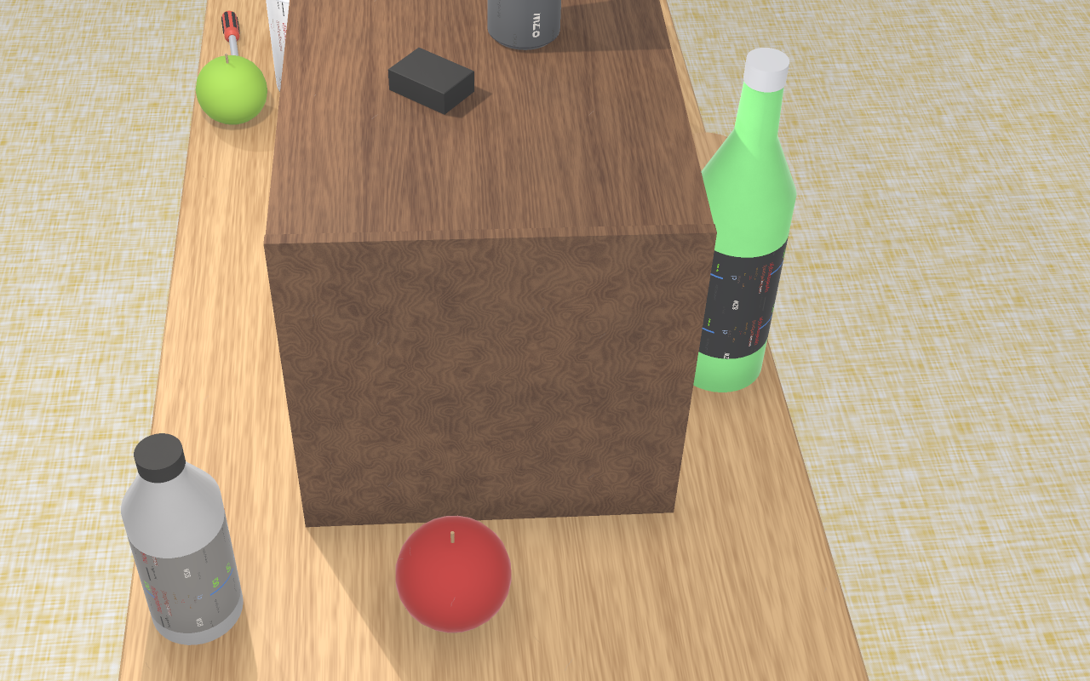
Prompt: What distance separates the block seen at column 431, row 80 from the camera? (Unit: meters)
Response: 0.948

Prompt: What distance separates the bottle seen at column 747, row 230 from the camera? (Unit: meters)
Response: 1.037

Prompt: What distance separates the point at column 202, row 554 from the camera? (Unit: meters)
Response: 0.914

